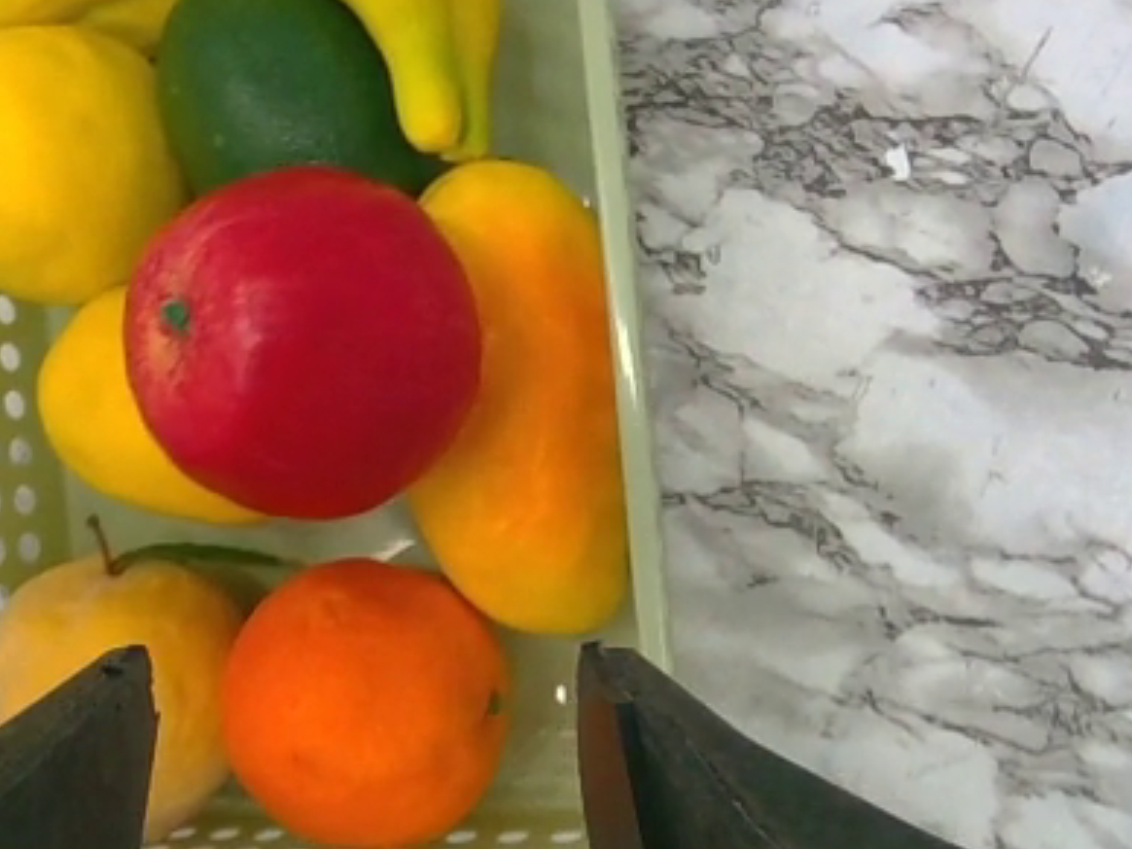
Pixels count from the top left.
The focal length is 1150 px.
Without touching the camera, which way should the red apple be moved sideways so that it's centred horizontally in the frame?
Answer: Right
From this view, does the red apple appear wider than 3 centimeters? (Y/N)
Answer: Y
